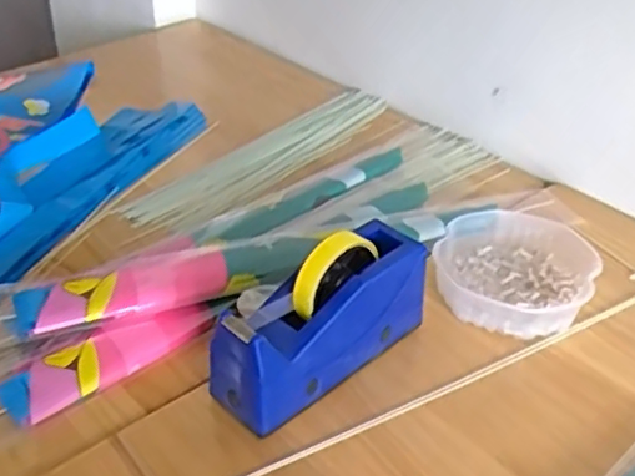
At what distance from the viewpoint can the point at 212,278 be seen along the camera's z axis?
28.40 inches

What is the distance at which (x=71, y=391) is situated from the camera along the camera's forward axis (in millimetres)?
636

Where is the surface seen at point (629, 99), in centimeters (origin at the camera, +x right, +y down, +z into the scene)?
(36.0, -16.1, 86.6)

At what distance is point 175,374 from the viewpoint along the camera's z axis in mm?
663

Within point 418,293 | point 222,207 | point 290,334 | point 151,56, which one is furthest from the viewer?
point 151,56

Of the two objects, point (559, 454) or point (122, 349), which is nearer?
point (559, 454)

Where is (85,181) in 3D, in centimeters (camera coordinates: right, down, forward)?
(-28.9, -7.1, 93.4)

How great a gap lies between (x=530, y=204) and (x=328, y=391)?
1.302 ft

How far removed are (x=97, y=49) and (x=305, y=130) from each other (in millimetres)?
548

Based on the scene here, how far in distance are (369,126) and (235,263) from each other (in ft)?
1.392

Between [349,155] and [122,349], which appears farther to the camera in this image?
[349,155]

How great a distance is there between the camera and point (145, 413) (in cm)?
62.7

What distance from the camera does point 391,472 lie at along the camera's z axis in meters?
0.584

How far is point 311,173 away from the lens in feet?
3.214

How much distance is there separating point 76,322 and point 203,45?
2.842ft

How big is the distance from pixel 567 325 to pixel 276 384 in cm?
30.2

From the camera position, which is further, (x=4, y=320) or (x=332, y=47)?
(x=332, y=47)

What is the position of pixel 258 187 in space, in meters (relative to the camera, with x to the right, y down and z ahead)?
(-0.074, -0.064, 0.949)

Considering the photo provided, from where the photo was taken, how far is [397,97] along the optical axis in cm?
111.4

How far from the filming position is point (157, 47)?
1425 millimetres

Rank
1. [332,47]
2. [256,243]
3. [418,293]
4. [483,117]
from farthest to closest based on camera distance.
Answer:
[332,47] > [483,117] > [256,243] > [418,293]

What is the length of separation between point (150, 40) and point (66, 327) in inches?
35.20

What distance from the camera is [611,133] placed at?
0.885 meters
